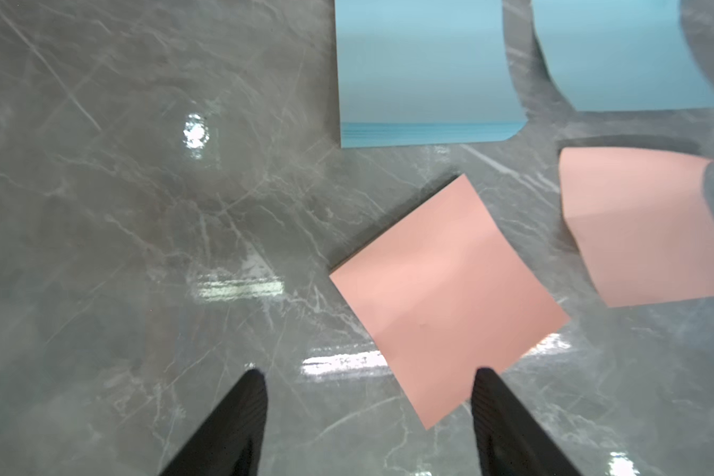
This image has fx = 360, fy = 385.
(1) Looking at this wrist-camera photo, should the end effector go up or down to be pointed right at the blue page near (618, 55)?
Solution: up
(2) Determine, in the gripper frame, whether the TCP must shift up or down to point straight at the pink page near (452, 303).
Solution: down
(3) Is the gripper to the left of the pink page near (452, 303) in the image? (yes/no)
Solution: yes
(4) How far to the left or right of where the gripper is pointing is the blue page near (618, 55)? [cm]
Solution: right 11.8 cm
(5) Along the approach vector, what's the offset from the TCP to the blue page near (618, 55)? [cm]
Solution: 11.5 cm
